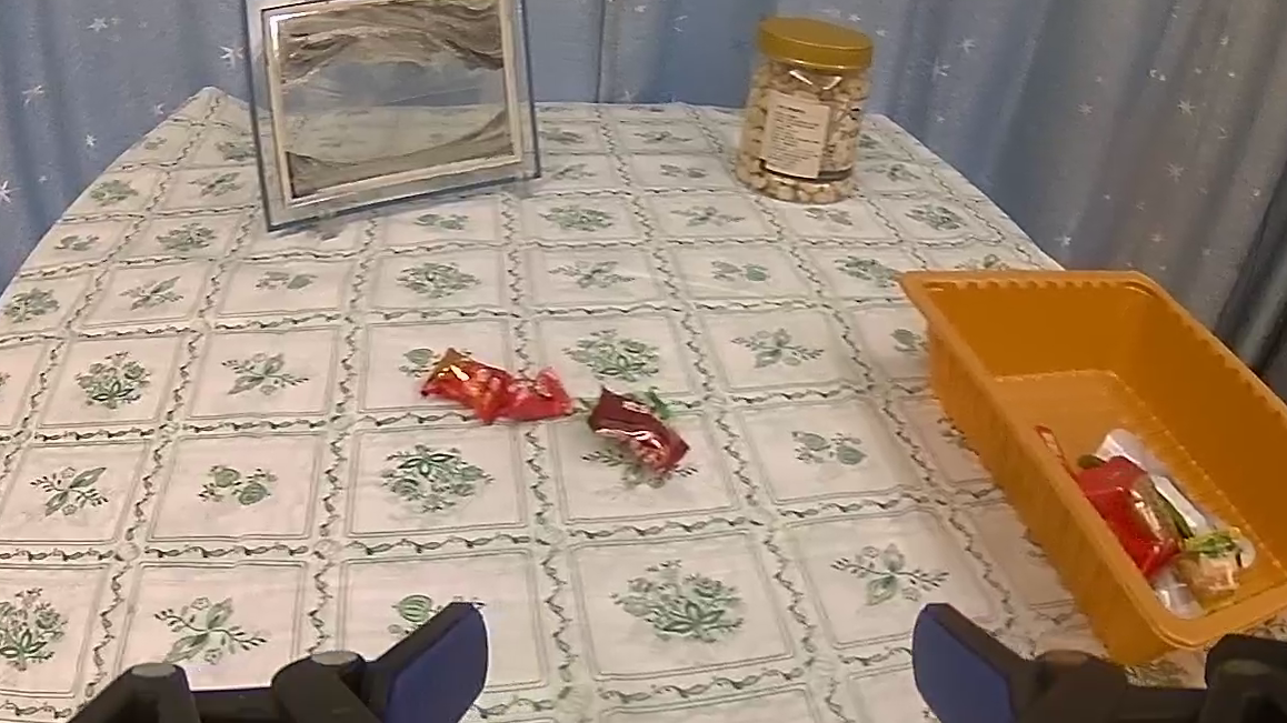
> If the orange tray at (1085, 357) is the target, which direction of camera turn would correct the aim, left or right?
right
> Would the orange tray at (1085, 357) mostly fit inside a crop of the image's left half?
no
